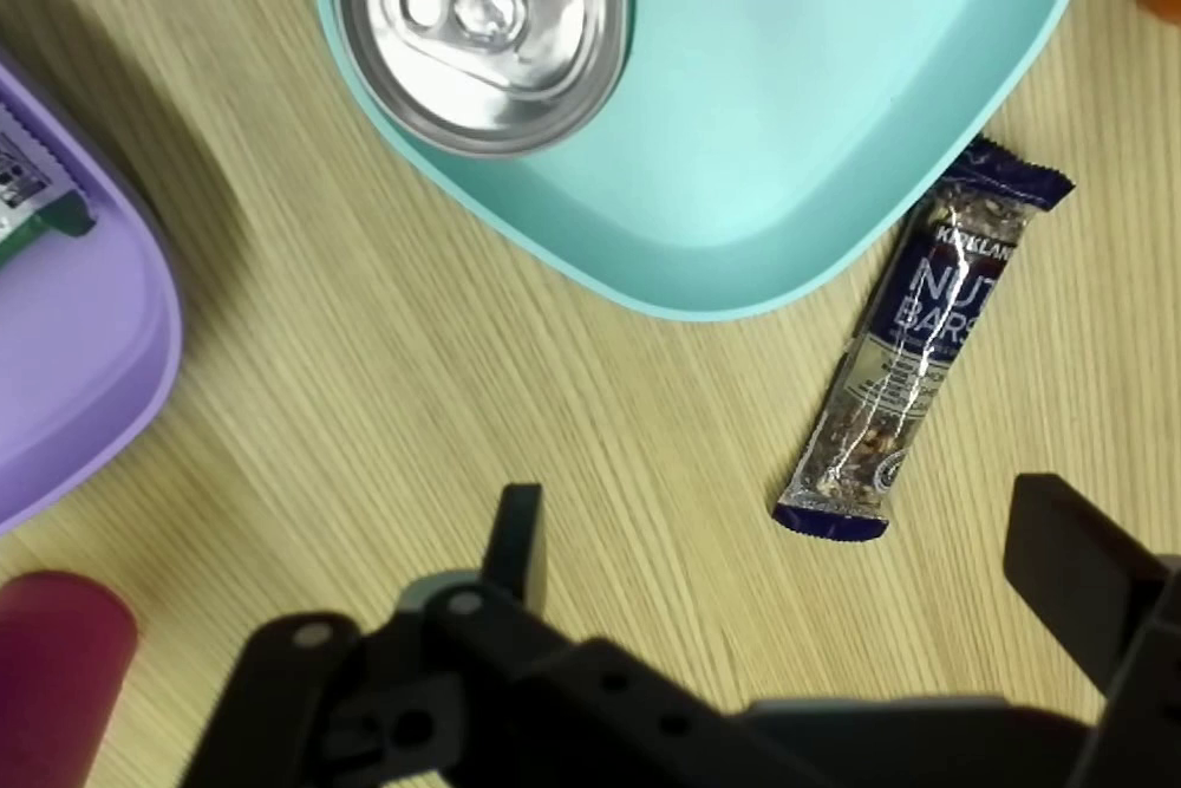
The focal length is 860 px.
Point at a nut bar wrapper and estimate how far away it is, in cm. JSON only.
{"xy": [971, 214], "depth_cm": 28.5}
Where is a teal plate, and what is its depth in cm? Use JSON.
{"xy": [788, 119], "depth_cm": 27.8}
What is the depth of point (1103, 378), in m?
0.340
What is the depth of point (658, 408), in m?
0.329
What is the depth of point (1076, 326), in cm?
32.7
